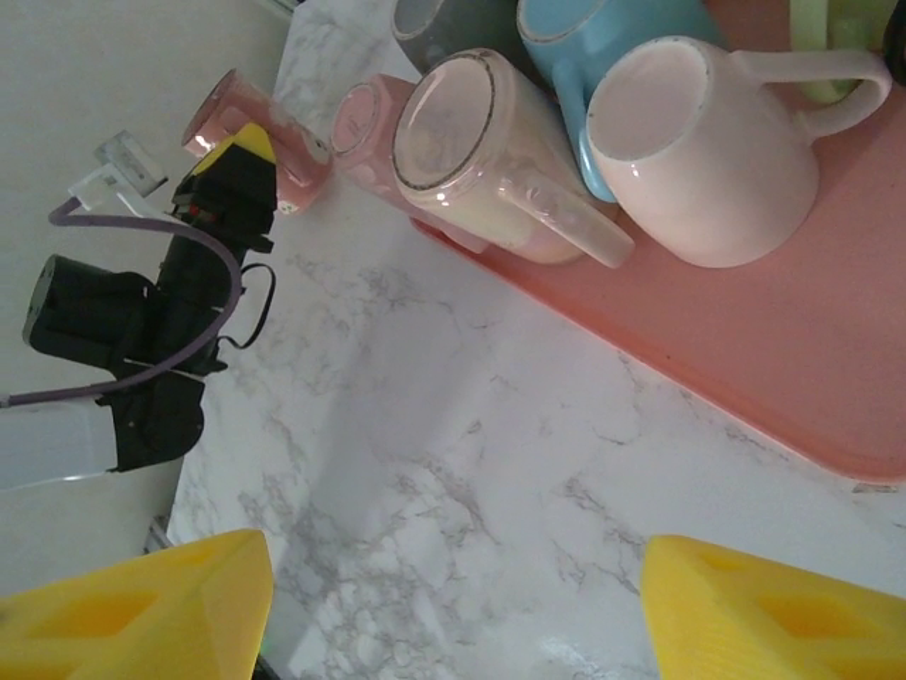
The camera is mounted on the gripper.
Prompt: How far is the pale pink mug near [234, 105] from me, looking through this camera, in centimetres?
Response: 48.7 centimetres

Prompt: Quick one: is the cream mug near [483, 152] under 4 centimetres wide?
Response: No

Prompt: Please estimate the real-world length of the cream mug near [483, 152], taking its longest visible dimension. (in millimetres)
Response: 138 millimetres

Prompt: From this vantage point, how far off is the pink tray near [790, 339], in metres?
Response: 0.261 metres

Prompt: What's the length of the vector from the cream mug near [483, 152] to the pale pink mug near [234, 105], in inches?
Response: 12.9 inches

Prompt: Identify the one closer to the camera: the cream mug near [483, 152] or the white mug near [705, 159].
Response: The white mug

